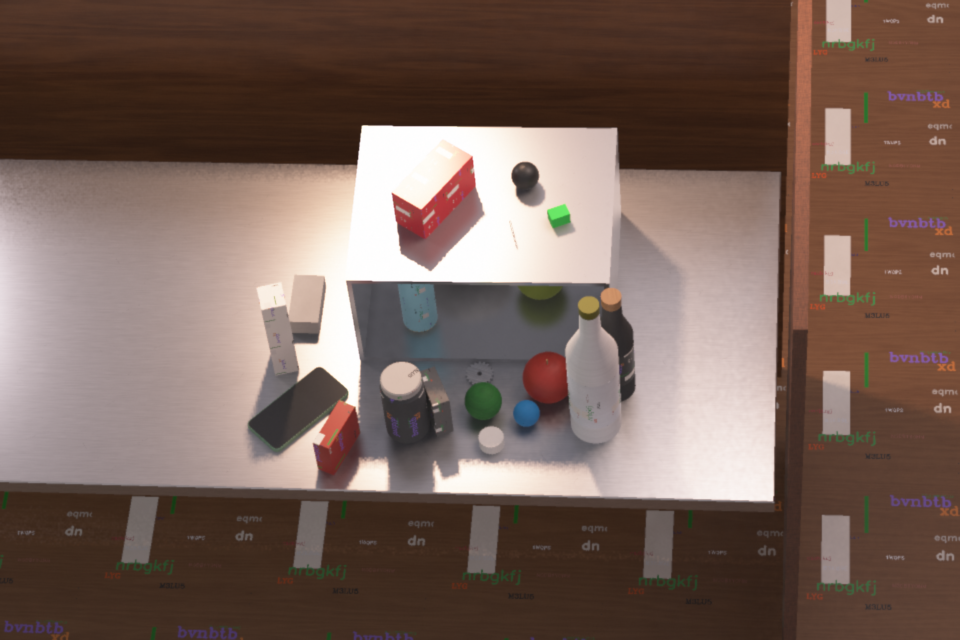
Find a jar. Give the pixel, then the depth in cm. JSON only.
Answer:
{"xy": [404, 402], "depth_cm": 438.3}

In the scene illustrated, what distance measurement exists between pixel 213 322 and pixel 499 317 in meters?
0.445

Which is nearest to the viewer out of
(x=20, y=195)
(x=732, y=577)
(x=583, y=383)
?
(x=583, y=383)

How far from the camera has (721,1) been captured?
463.2 cm

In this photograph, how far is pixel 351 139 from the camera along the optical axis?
16.338 feet

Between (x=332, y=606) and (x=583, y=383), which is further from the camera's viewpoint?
(x=332, y=606)

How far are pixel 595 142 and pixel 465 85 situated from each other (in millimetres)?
395

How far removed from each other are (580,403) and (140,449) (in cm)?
67.5

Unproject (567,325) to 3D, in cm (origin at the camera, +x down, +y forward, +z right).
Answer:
(0.8, 457.2, 13.4)

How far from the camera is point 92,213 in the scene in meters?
4.772

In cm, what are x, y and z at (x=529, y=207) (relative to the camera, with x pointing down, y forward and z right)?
(-16.8, 445.7, 7.4)

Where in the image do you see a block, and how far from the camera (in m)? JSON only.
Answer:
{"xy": [558, 216], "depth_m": 4.417}

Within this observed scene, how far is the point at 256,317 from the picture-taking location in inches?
182.30

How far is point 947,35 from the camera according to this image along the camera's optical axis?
5901mm

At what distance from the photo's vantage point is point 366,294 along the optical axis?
4.580 metres

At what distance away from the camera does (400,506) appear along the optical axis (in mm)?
5349

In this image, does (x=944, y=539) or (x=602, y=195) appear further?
(x=944, y=539)

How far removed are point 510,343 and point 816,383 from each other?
105.2cm

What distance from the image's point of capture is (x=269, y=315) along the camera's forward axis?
14.560 feet
